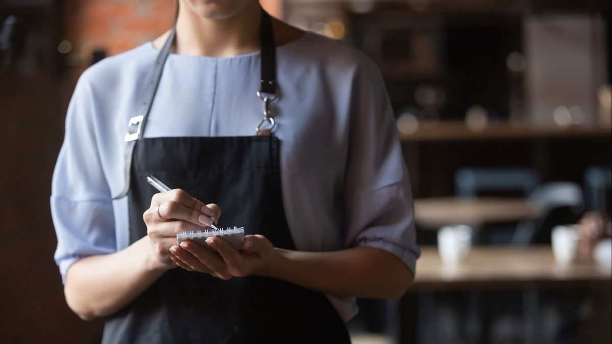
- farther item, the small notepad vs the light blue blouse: light blue blouse
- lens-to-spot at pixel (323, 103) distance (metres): 1.50
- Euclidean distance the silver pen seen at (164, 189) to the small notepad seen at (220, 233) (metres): 0.15
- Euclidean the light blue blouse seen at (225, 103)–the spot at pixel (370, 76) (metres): 0.21
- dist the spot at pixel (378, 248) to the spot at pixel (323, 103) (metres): 0.22
